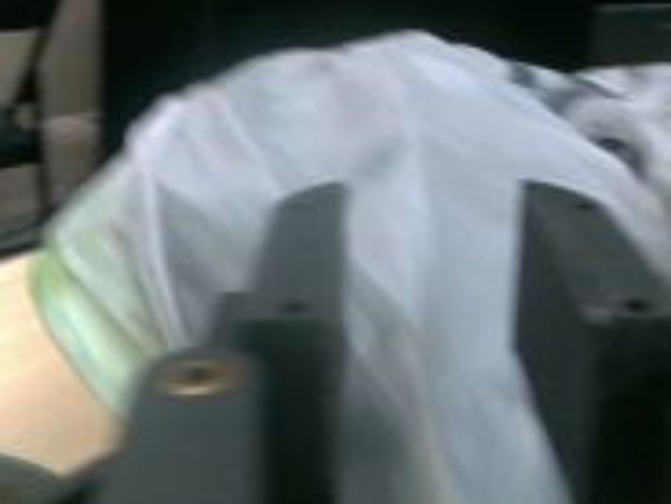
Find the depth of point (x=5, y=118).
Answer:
About 4.7 ft.
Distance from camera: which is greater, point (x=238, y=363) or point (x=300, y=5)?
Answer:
Point (x=300, y=5).
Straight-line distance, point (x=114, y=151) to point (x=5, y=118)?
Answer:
About 1.0 ft.
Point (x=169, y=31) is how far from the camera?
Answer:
About 5.4 ft.
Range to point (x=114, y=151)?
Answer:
About 5.6 ft.
